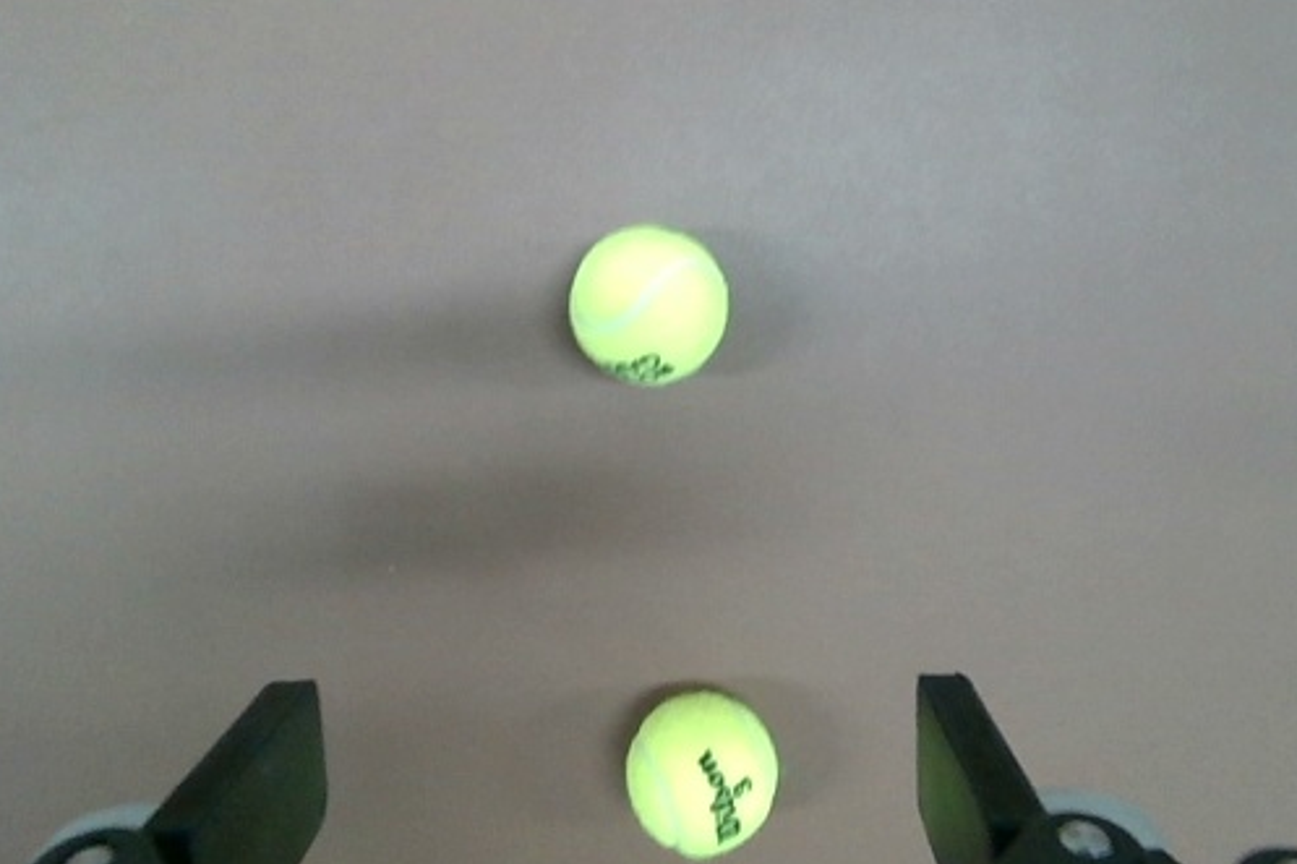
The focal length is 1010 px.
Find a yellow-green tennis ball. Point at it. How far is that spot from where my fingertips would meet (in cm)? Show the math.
Where the fingertips would meet: pixel (620, 698), depth ≈ 16.4 cm
Yellow-green tennis ball: pixel (648, 288), depth ≈ 41.4 cm
Forward = object depth - fingertip depth = 41.4 - 16.4 = 25.0 cm
Right of the fingertips ≈ -0.5 cm
Down from the fingertips ≈ -7.7 cm
Total distance = √(forward² + right² + down²) = √(25.0² + (-0.5)² + (-7.7)²) = 26.2 cm
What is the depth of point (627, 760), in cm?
45.9
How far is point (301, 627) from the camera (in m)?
0.484
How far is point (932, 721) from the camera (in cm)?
13.9
